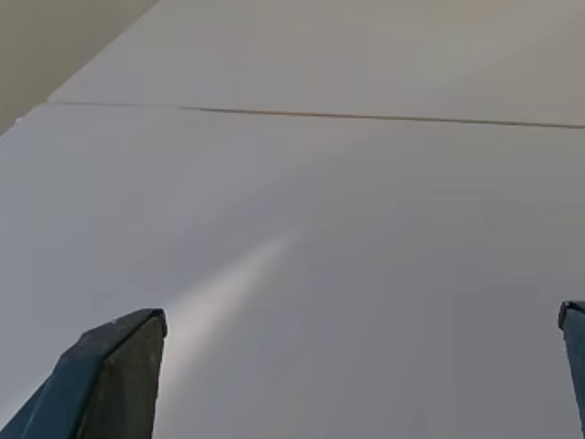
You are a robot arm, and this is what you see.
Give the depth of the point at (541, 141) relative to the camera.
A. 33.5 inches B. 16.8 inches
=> B.
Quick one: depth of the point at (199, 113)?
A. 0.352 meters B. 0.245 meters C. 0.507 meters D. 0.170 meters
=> C.
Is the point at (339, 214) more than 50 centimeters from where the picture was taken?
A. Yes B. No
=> B.
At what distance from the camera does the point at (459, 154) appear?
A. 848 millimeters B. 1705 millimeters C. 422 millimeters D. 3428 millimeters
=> C.
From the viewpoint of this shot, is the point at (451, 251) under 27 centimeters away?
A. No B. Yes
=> A.
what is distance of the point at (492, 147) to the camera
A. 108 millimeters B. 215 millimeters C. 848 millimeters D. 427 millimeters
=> D.
